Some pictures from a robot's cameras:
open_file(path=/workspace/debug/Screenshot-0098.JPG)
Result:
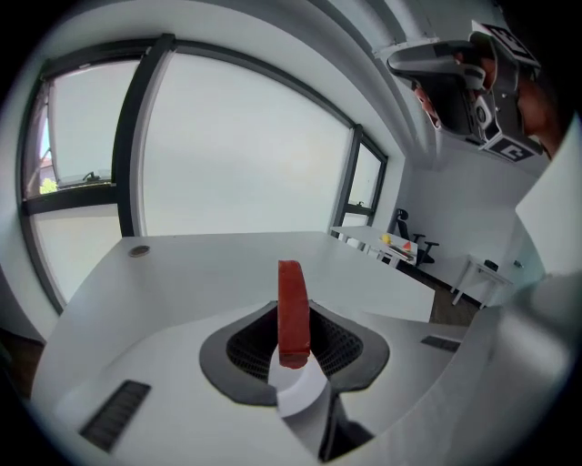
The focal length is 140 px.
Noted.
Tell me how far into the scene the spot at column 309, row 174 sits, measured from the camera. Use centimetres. 106.4
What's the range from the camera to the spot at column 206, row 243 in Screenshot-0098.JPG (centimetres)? 41.0
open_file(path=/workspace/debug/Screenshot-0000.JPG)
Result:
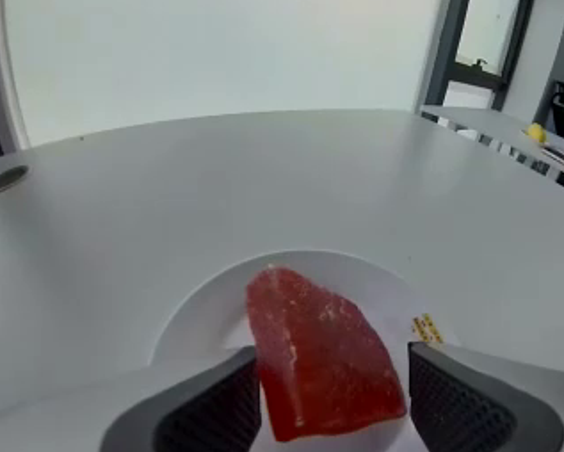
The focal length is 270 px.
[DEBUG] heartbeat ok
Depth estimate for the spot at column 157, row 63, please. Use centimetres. 64.6
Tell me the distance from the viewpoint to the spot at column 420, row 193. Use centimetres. 29.5
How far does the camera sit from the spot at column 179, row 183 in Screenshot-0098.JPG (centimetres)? 58.8
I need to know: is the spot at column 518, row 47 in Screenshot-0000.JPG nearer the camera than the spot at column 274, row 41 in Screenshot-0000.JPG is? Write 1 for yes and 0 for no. 0
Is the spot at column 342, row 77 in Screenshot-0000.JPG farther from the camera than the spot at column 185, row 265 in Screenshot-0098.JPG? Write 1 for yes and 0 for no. 1
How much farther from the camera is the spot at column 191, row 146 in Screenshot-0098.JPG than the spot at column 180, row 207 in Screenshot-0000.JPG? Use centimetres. 29.3
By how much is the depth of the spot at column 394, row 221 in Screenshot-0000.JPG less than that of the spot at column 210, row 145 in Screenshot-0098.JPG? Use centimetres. 35.5
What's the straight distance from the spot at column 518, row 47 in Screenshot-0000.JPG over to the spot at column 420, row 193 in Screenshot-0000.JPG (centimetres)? 199.3
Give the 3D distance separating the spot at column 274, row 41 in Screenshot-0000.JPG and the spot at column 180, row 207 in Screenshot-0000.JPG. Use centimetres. 73.7
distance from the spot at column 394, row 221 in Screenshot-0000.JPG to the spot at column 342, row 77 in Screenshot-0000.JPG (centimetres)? 87.6
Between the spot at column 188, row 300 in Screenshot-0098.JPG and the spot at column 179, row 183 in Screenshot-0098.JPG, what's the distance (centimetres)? 67.9
